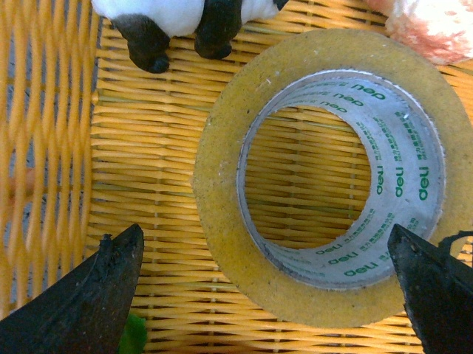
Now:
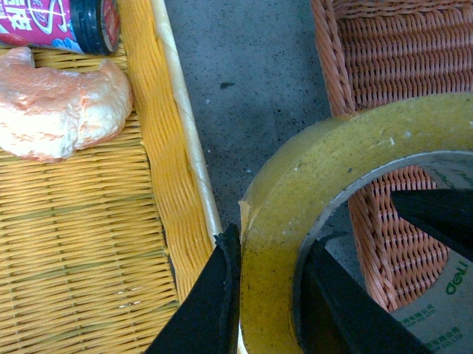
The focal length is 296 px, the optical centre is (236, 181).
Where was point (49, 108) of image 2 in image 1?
out of view
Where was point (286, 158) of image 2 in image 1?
moved
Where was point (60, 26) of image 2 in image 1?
out of view
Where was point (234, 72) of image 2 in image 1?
out of view
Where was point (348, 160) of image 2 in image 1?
moved
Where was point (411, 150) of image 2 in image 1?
moved
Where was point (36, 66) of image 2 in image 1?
out of view
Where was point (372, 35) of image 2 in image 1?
out of view
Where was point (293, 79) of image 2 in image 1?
out of view
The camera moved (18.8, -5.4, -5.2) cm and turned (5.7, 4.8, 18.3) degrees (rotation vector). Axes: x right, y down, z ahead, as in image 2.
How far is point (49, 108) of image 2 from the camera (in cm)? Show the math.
Same point in image 1: out of view, so can't triangulate
Depth by eye ≈ 18.1 cm
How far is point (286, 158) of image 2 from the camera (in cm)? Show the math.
Same point in image 1: it moved, so can't triangulate
Depth by eye ≈ 8.4 cm
